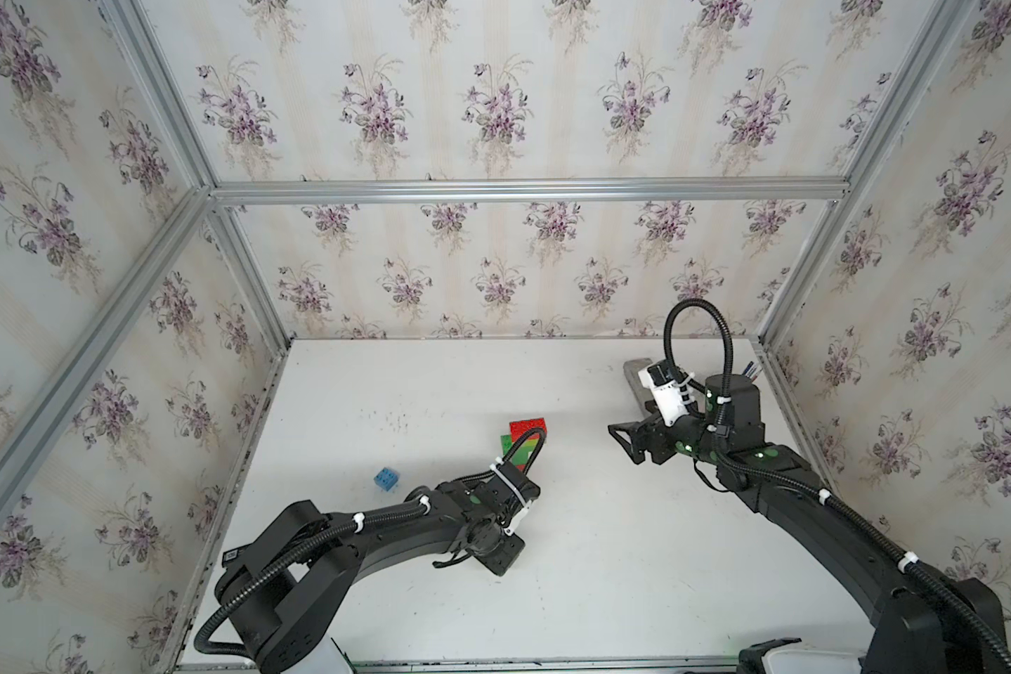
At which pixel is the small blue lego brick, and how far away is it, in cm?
(386, 477), 97.0 cm
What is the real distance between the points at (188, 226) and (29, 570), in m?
0.541
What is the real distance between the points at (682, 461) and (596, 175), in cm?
57.0
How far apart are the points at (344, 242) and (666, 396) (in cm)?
72.9
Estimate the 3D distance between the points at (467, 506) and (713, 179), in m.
0.773
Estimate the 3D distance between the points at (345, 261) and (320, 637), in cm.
81.7
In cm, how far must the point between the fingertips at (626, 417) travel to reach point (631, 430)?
10.3
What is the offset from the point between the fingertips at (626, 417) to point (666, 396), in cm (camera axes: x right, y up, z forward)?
3.5, 3.6, -10.1
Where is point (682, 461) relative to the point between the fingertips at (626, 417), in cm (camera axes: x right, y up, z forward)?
6.3, -6.0, -8.7
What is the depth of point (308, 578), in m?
0.445
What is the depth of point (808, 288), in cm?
112.5
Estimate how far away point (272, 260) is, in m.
1.084
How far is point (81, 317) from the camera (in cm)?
69.7
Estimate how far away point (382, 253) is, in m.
1.083
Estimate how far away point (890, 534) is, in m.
0.913
